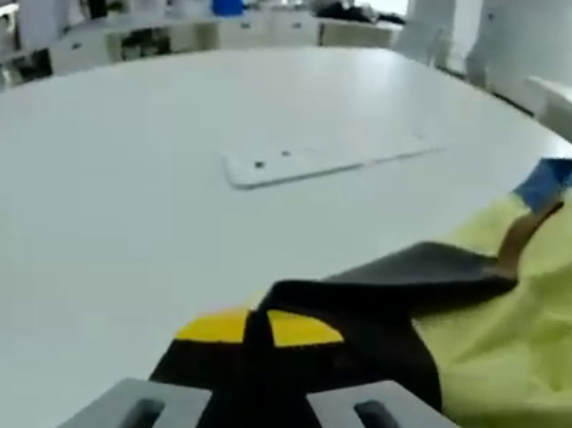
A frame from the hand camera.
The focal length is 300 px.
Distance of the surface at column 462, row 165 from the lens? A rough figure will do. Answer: 13 inches
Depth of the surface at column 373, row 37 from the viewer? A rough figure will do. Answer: 88 inches
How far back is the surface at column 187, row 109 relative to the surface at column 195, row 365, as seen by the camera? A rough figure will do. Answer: 13 inches
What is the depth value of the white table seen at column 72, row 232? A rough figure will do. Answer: 8 inches
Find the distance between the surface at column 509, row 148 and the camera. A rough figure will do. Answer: 16 inches
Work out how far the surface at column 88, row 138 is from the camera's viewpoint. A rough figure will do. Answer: 13 inches
